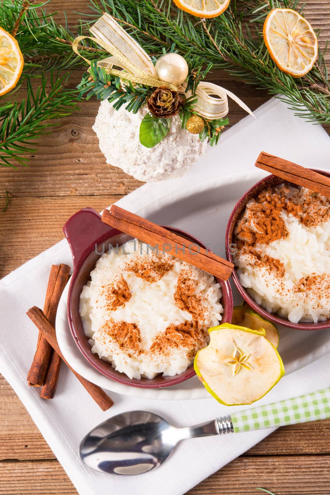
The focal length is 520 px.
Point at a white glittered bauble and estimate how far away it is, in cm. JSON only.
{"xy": [139, 155], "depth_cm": 33.4}
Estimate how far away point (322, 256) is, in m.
0.346
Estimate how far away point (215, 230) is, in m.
0.386
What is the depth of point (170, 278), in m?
0.352
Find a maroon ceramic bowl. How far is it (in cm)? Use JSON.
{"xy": [84, 263], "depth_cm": 34.8}
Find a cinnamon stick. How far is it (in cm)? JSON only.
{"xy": [167, 241], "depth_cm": 34.1}
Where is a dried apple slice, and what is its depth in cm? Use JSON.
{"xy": [238, 365], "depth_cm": 32.7}
